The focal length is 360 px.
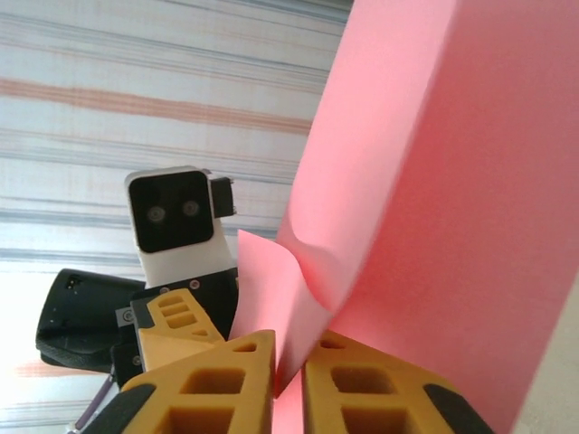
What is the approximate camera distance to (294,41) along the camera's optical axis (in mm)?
684

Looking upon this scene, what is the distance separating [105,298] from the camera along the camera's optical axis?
239 millimetres

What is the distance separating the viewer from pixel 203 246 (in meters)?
0.201

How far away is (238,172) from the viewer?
70.4cm

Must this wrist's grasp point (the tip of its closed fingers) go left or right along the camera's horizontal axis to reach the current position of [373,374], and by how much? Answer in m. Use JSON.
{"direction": "right", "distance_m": 0.017}

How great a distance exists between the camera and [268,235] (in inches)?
28.94

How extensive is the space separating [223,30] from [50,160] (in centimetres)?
39.0

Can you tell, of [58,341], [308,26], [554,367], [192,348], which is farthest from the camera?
[308,26]

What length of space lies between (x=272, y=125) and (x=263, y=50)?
0.141 m

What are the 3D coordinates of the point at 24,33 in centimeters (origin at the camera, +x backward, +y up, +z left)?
(-58.8, 30.2, 43.6)

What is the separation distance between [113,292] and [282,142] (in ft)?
1.700

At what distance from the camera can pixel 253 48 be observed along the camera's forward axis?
2.202 ft

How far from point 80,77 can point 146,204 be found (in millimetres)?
571

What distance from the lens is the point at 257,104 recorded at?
68.9 centimetres

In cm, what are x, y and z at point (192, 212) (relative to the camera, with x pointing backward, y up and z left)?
(-19.5, 0.2, 5.2)

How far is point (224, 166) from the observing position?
0.696 m

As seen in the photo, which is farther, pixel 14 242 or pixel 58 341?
pixel 14 242

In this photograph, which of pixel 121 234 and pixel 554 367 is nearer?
pixel 554 367

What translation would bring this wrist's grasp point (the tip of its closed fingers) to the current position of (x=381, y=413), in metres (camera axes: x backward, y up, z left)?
(0.035, 0.001, -0.015)

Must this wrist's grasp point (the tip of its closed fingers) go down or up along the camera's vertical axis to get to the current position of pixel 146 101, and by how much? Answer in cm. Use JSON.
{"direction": "up", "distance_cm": 24.1}

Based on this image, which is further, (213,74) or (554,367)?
(213,74)

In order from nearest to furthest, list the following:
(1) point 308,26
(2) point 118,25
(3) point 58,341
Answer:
(3) point 58,341 → (2) point 118,25 → (1) point 308,26

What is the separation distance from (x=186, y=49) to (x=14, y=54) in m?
0.279

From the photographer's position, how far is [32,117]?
610 millimetres

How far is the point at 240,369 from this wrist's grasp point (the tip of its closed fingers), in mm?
26

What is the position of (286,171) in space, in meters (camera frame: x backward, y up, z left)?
(-0.722, 0.088, 0.002)

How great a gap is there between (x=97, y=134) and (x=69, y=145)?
0.169 ft
